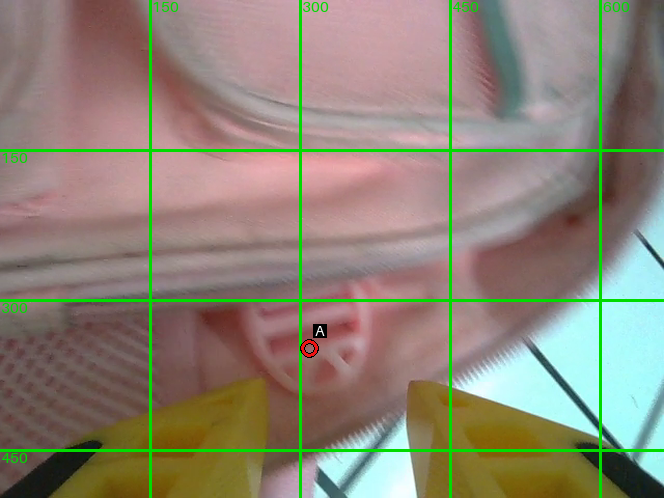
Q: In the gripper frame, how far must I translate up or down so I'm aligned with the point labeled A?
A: About 0.4 centimetres up.
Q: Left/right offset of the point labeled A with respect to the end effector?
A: 0.7 centimetres left or so.
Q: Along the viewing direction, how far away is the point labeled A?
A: Estimated at 10.4 centimetres.
